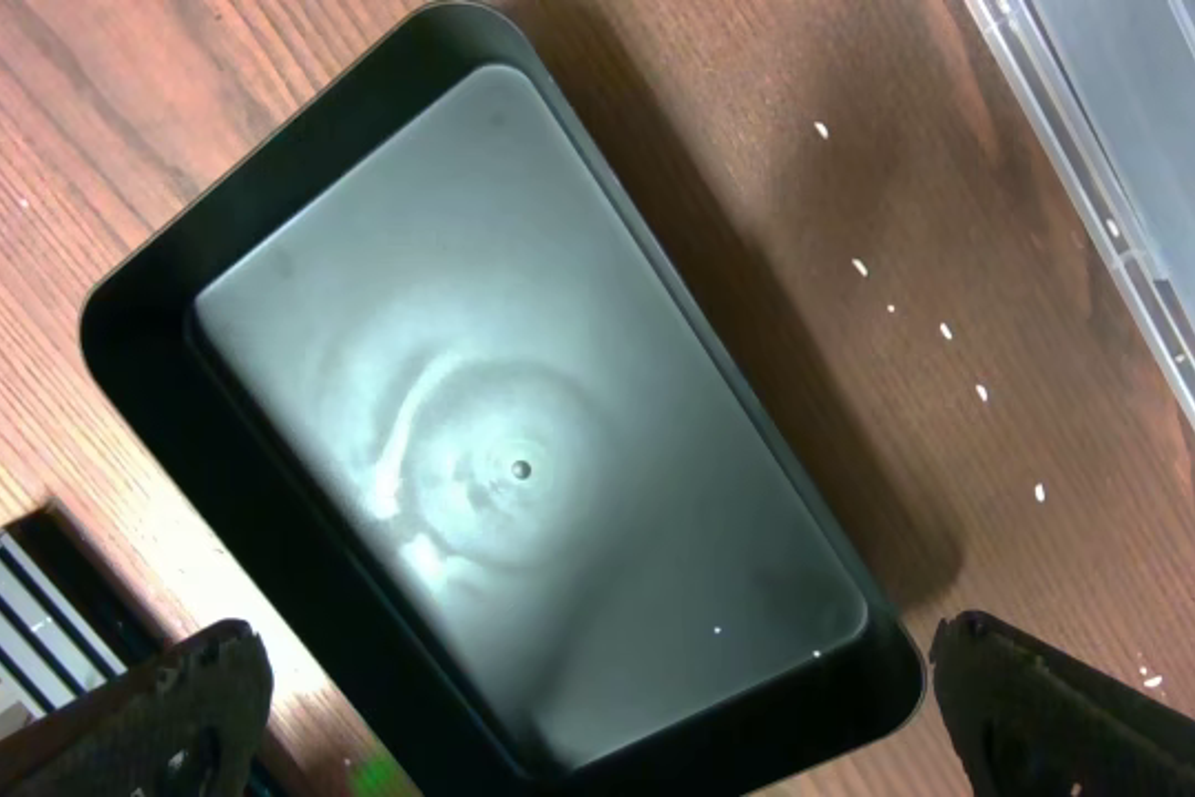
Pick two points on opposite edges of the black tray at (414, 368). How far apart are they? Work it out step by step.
Real size ≈ 18.6 cm
Edges: (281, 610), (712, 334)
Apparent size = √((712 - 281)² + (610 - 334)²) = 512 px
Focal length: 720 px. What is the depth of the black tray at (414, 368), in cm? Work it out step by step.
Distance from the camera = focal length · real size / apparent size = 720 · 18.6 / 512 = 26.2 cm
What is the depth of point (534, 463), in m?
0.273
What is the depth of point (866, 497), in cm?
26.2
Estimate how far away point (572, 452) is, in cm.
27.0
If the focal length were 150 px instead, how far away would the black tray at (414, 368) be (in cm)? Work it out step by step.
Distance from the camera = focal length · real size / apparent size = 150 · 18.6 / 512 = 5.4 cm
